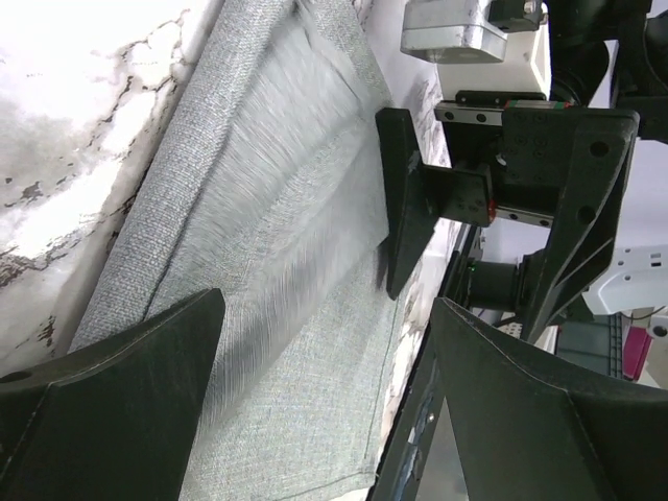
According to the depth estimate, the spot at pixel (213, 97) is 0.135 metres from the camera.
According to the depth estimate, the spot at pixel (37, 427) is 0.065 metres from the camera.
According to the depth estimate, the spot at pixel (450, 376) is 0.124 metres from the camera.
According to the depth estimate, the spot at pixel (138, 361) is 0.097 metres from the camera.
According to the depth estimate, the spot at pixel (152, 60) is 0.125 metres from the camera.
